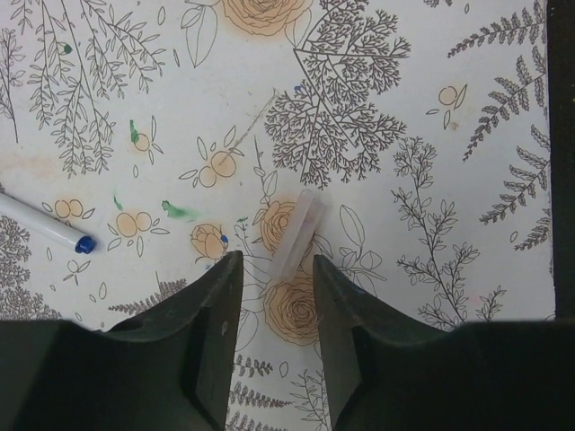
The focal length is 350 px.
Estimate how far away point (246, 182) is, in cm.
16.6
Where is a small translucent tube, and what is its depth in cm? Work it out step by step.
Location: (308, 213)
Edges: (276, 278), (315, 196)
Apparent size = √((315 - 276)² + (278 - 196)²) = 91 px
True size ≈ 4.5 cm
Depth = focal length · true size / apparent size = 350 · 4.5 / 91 = 17.3 cm
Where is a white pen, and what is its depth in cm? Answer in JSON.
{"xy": [30, 217], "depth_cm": 18.1}
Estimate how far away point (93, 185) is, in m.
0.177
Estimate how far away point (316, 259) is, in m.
0.135
